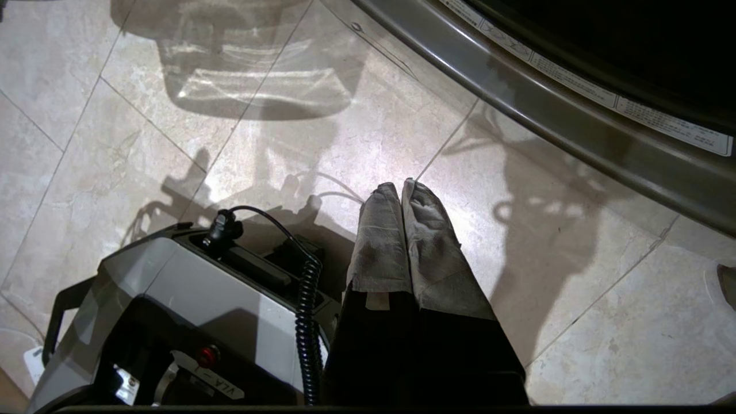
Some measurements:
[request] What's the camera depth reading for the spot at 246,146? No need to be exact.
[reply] About 728 mm.
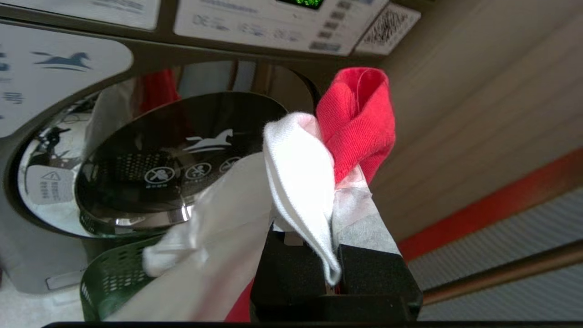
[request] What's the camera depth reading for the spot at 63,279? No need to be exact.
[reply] About 755 mm.
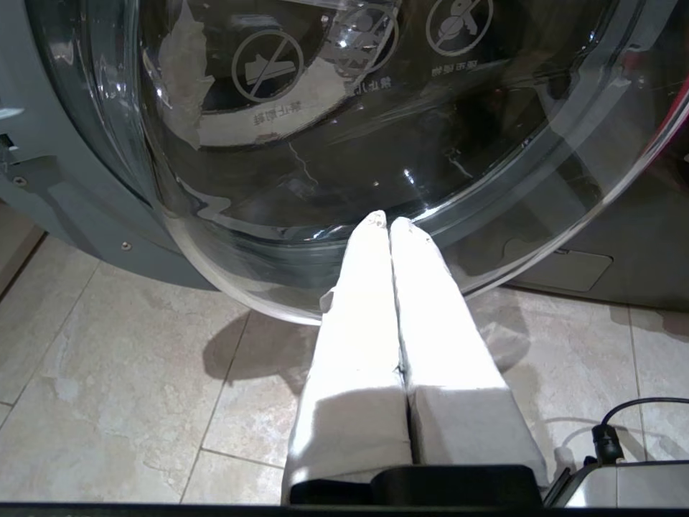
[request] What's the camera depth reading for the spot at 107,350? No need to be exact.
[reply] About 872 mm.
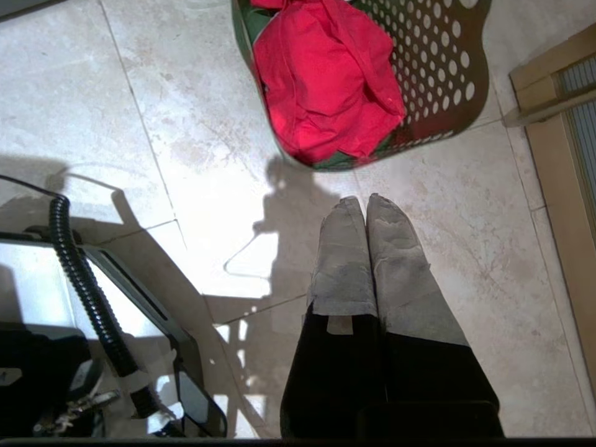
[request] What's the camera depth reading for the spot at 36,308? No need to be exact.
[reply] About 494 mm.
